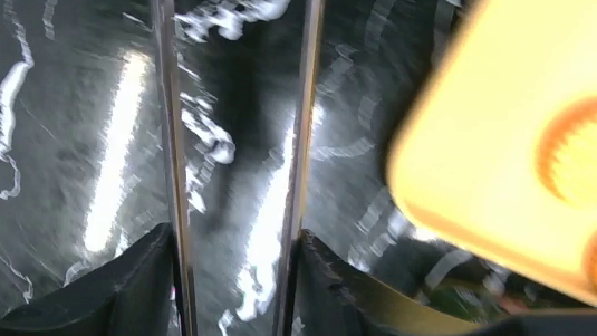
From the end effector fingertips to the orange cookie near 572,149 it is 0.168 meters.
